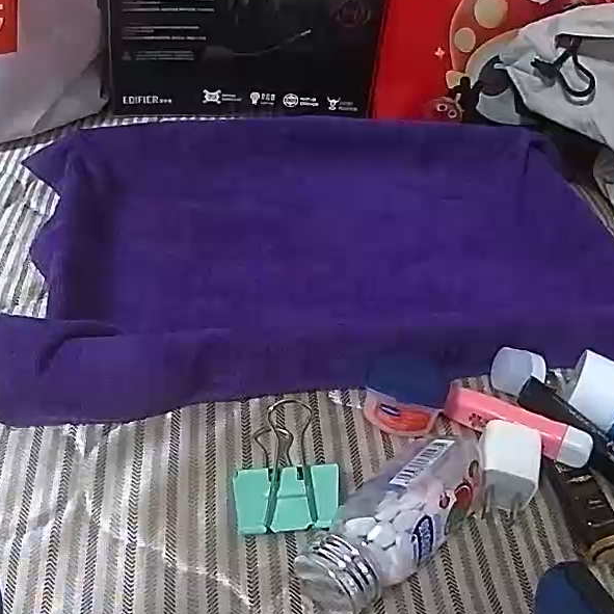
[INFO] grip width for the pill bottle near (392, 522): 1.5in
[INFO] greater camera distance (the pill bottle near (392, 522), the purple towel near (207, 259)): the purple towel
[INFO] depth reading for the green binder clip: 9.9in
[INFO] the pill bottle near (392, 522) ↔ the green binder clip near (282, 498) distance: 1.9in
